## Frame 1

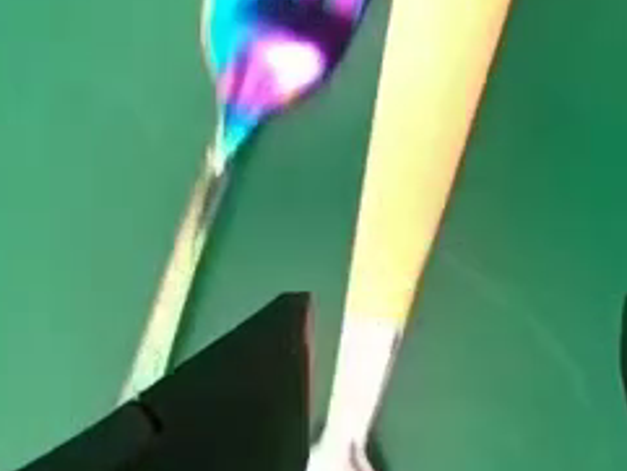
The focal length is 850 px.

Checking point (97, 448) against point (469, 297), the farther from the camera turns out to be point (469, 297).
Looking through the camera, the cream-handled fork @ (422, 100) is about 127 mm away.
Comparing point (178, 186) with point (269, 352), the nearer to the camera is point (269, 352).
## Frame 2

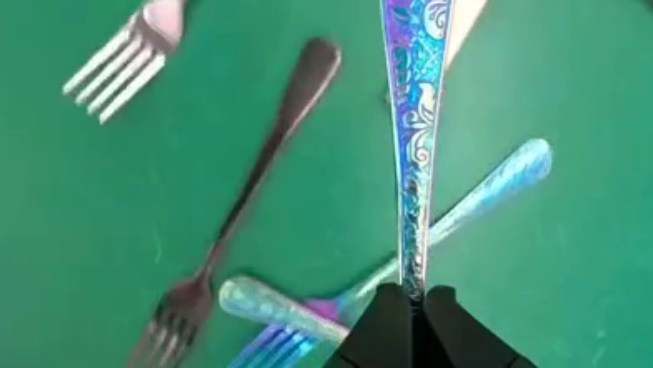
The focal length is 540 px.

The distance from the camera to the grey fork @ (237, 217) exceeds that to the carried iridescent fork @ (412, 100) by 178 mm.
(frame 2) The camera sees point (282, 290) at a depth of 280 mm.
